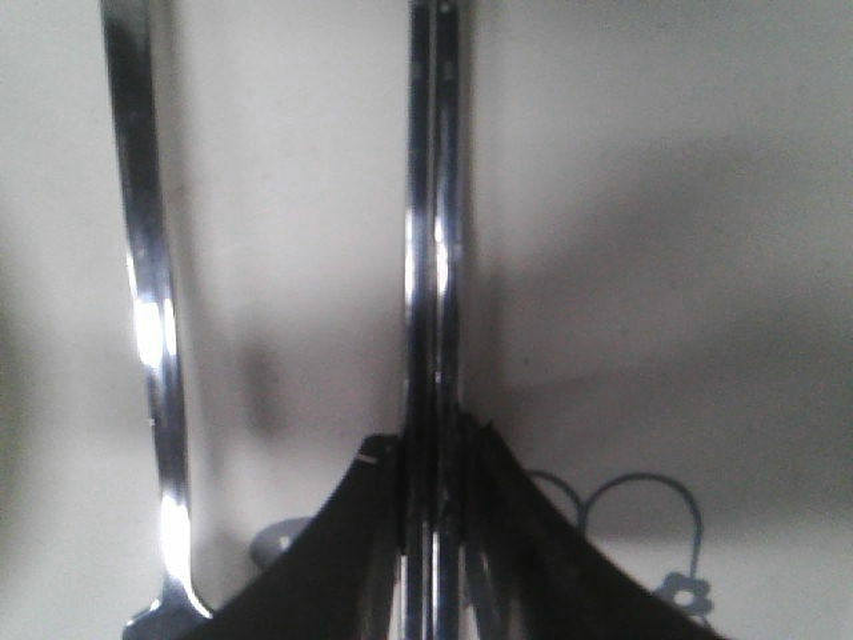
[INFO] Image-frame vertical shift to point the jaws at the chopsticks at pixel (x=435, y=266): up
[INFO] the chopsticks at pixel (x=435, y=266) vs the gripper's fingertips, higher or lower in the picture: higher
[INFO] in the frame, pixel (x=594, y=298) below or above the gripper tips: above
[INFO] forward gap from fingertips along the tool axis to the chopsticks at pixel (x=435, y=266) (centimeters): 1.3
